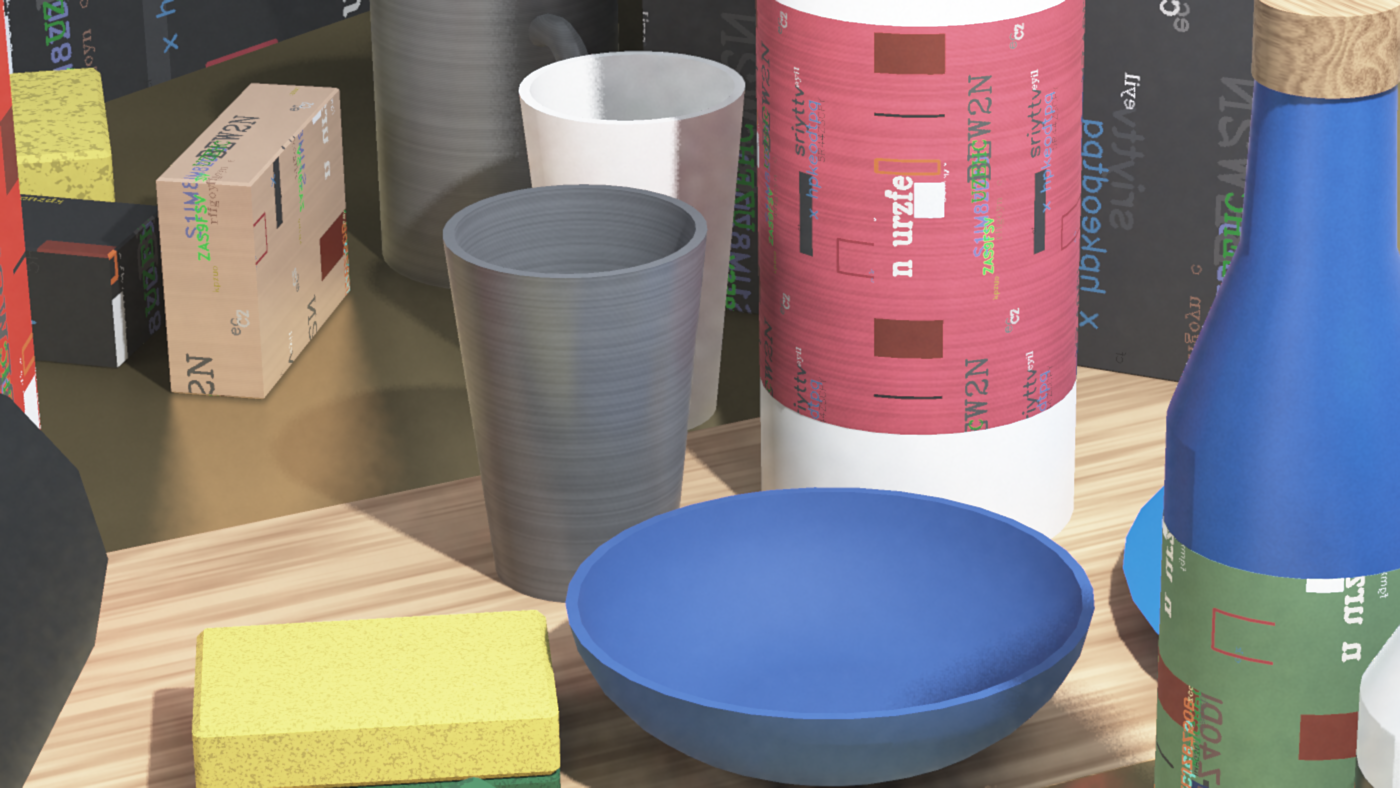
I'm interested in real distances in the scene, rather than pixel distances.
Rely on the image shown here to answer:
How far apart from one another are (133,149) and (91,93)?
67 millimetres

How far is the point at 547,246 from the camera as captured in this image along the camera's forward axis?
1.106 metres

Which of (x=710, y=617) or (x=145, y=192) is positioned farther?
(x=145, y=192)

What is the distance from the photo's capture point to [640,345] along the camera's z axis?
1.057m

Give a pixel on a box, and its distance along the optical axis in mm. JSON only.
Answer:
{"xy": [253, 240], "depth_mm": 1202}

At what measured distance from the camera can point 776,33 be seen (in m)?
1.070

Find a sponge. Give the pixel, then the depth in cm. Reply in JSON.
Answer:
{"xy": [377, 703], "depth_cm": 98.4}

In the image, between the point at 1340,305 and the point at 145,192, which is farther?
the point at 145,192

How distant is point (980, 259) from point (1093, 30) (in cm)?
14.5

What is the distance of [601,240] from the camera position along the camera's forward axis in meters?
1.107

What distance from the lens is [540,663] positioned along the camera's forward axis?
3.289ft

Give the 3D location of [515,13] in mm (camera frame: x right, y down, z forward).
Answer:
(-58, -119, 1265)

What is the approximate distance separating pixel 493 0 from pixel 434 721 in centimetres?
34.8

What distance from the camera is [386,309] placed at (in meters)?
1.288

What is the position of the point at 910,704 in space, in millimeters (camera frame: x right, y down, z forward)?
(53, 78, 1024)

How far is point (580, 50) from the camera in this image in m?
1.249

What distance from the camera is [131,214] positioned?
126.4 cm

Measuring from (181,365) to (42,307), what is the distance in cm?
5.3

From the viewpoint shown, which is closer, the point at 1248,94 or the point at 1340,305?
the point at 1340,305
